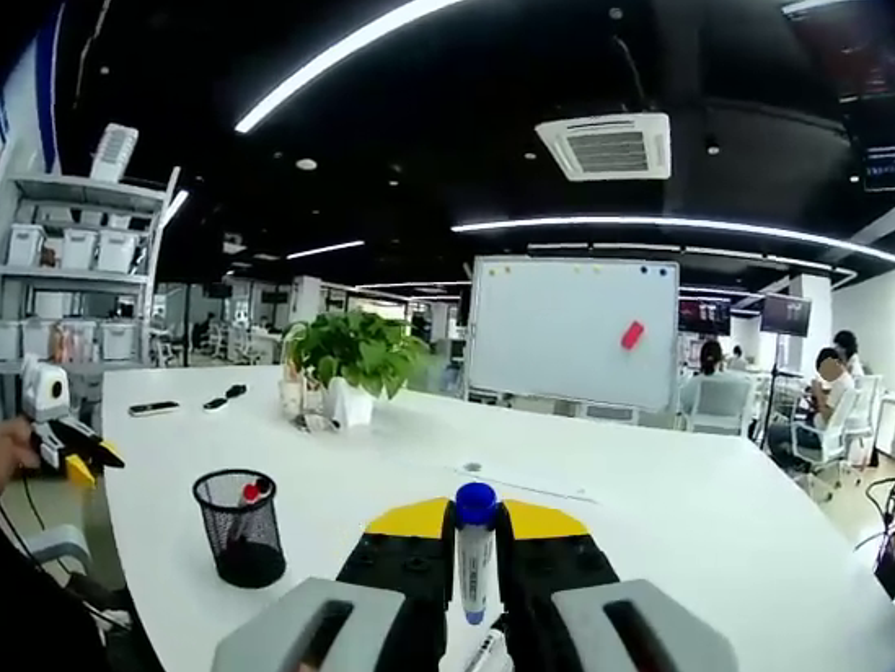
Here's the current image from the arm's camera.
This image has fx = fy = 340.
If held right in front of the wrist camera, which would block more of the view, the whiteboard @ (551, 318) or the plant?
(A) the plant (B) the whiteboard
B
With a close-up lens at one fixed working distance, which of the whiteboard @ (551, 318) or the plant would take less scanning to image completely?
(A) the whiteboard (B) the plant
B
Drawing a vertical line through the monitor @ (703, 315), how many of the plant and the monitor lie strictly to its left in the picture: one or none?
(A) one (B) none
A
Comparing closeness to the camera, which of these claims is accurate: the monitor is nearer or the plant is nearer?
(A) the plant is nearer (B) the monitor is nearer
A
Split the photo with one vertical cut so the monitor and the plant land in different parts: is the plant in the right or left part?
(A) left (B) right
A
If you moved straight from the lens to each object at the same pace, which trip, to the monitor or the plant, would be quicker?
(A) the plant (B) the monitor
A
